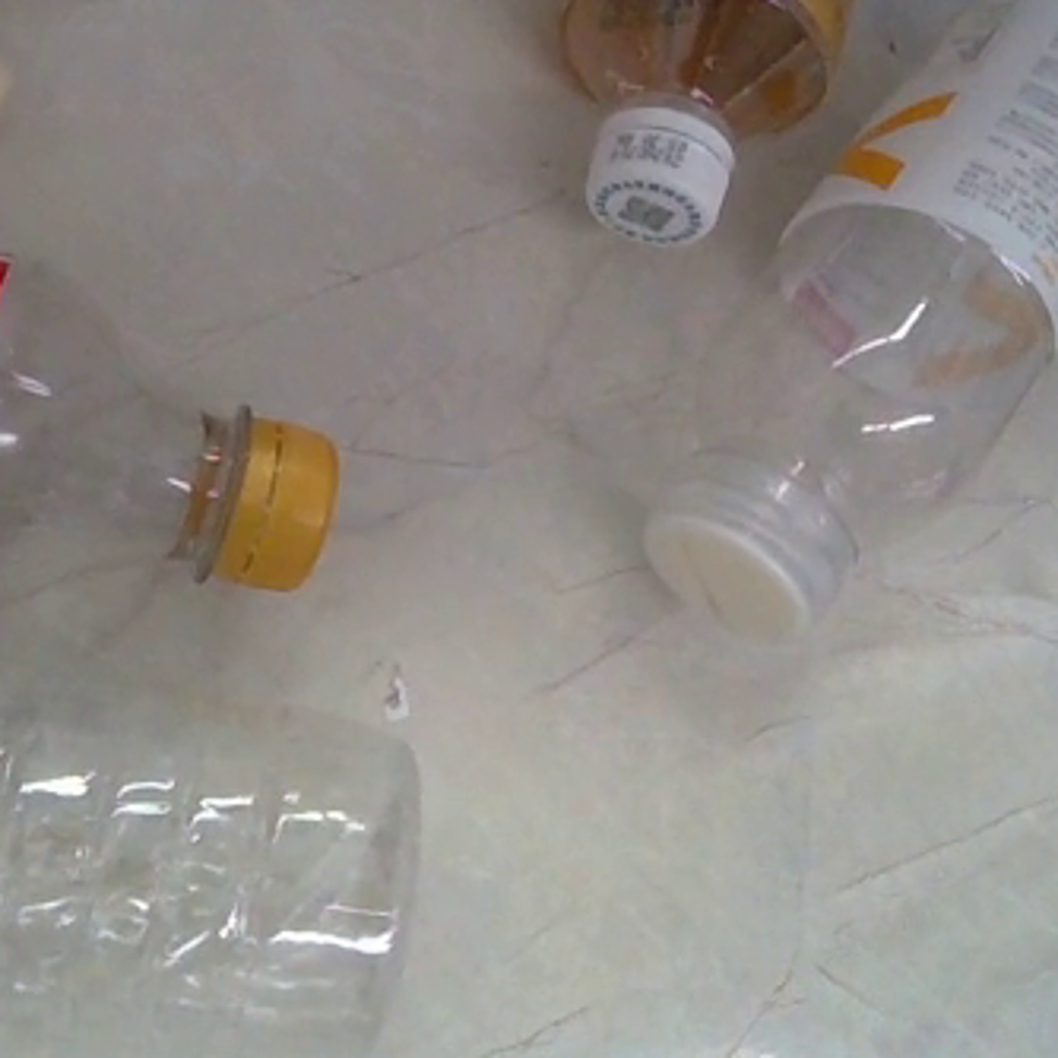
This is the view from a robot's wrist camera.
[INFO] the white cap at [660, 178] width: 3 centimetres
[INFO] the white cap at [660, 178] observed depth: 26 centimetres
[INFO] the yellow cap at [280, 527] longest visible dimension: 3 centimetres
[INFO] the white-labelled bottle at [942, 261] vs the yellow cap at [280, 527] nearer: the yellow cap
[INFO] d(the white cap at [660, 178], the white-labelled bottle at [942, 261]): 6 centimetres
